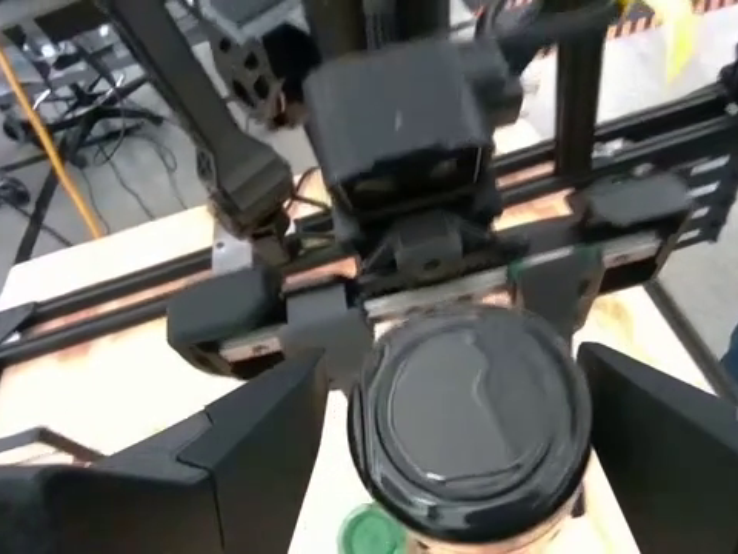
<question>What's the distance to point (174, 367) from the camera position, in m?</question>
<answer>I'd estimate 0.580 m.</answer>
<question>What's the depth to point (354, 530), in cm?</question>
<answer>Depth: 31.1 cm.</answer>
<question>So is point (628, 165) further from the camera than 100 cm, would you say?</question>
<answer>nope</answer>
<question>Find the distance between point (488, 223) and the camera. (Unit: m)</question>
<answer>It's 0.176 m away.</answer>
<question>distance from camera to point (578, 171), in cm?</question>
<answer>Estimated at 57.5 cm.</answer>
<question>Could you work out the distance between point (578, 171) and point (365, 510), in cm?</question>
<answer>The distance is about 45.5 cm.</answer>
